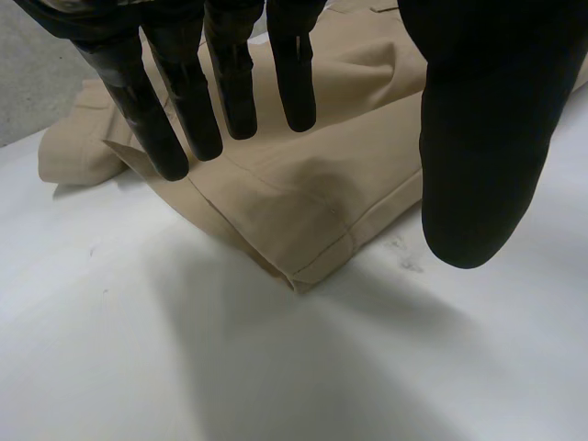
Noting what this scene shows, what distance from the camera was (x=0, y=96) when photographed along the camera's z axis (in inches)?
22.30

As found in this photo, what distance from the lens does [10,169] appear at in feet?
1.73

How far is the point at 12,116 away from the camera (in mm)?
583

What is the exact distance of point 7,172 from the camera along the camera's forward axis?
0.52 meters

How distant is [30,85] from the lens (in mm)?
582

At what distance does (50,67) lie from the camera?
588mm

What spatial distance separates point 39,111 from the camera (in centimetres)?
60.1

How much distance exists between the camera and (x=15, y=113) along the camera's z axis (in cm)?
58.4
